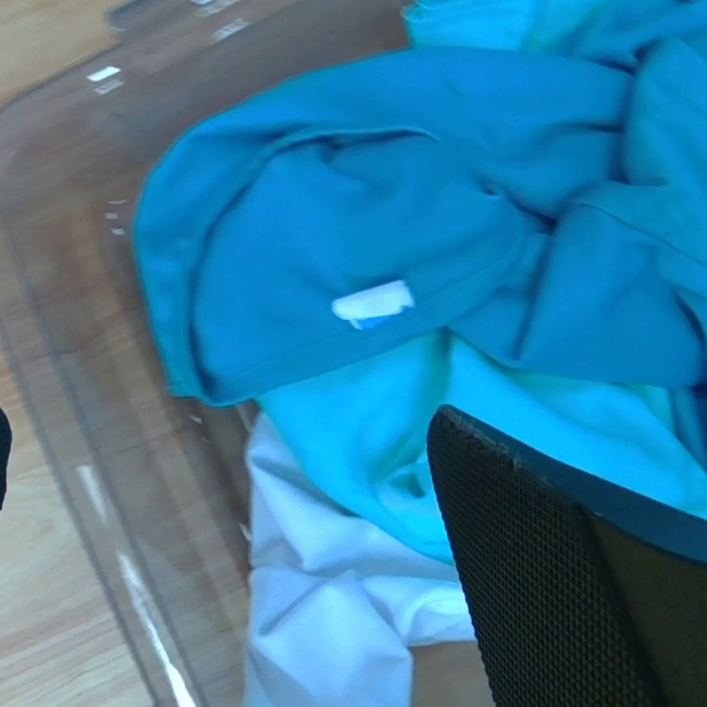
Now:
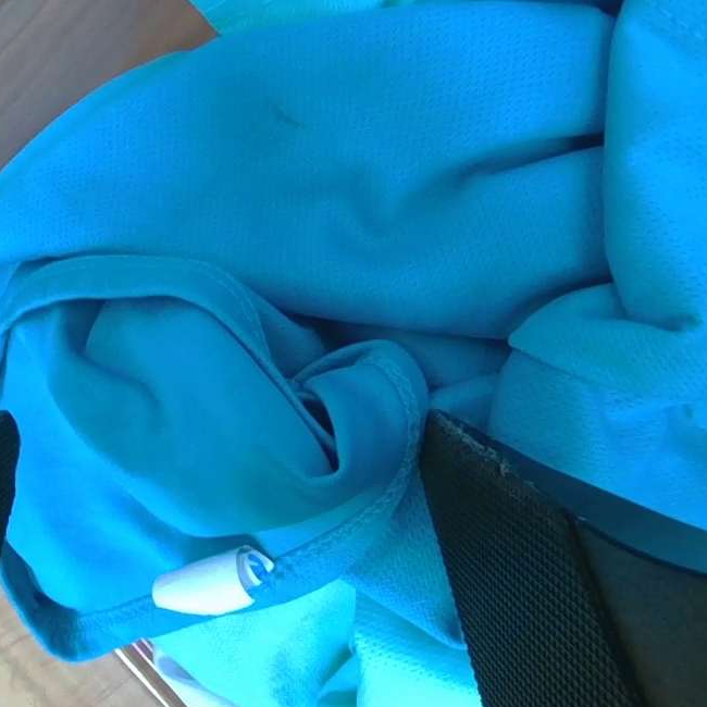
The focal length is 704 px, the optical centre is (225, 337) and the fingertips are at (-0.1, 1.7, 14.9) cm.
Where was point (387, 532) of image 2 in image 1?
[495, 287]
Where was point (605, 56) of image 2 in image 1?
[628, 90]
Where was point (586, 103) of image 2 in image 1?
[616, 110]
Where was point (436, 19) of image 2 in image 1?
[546, 56]
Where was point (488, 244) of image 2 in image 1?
[560, 160]
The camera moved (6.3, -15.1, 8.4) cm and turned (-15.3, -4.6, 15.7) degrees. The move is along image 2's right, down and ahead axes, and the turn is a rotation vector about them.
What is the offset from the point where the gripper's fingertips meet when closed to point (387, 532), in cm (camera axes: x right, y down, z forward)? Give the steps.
Same point in image 1: (495, 287)
Lens distortion: small
Without the rotation = (495, 287) rotated by (15.3, 4.6, -15.7) degrees = (530, -4)
Shift in y = -4 - 532 = -536 px
Pixels from centre = -4 - 337 = -341 px
Depth = (focal length * move down - pixels from centre * move ahead) / shift = (704 * (-15.1) - (-341) * 8.4) / (-536) = (-10630.4 - (-2864.4)) / (-536) = -7766 / (-536) = 14.5 cm
Right of the camera = (x - centre x) * depth / focal length = (387 - 225) * 14.5 / 704 = 3.3 cm
Down from the camera = (y - centre y) * depth / focal length = (532 - 337) * 14.5 / 704 = 4.0 cm
From the fingertips = (right, down, depth) - fingertips = (3.3, 4.0, 14.5) - (-0.1, 1.7, 14.9) = (3.4, 2.3, -0.4) cm
Would closing now pinch that exact spot? maybe
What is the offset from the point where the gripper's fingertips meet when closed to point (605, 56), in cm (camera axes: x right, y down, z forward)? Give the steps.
Same point in image 1: (628, 90)
Lens distortion: small
Without the rotation = (628, 90) rotated by (15.3, 4.6, -15.7) degrees = (655, -310)
Shift in y = -310 - 56 = -366 px
Pixels from centre = -310 - 337 = -647 px
Depth = (focal length * move down - pixels from centre * move ahead) / shift = (704 * (-15.1) - (-647) * 8.4) / (-366) = (-10630.4 - (-5434.8)) / (-366) = -5195.6 / (-366) = 14.2 cm
Right of the camera = (x - centre x) * depth / focal length = (605 - 225) * 14.2 / 704 = 7.7 cm
Down from the camera = (y - centre y) * depth / focal length = (56 - 337) * 14.2 / 704 = -5.7 cm
From the fingertips = (right, down, depth) - fingertips = (7.7, -5.7, 14.2) - (-0.1, 1.7, 14.9) = (7.8, -7.4, -0.7) cm
Would closing now pinch that exact spot? no
